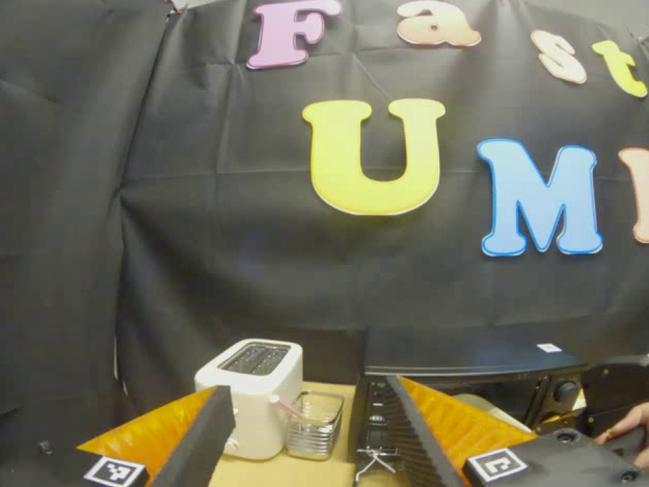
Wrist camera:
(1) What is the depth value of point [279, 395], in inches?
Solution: 16.9 inches
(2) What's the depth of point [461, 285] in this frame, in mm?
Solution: 717 millimeters
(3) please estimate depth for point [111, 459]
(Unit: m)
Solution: 0.063 meters
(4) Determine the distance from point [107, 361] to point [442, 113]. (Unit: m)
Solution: 1.093 meters
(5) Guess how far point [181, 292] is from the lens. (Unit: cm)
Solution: 79.3 centimeters
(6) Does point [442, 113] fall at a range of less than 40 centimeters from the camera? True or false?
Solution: false
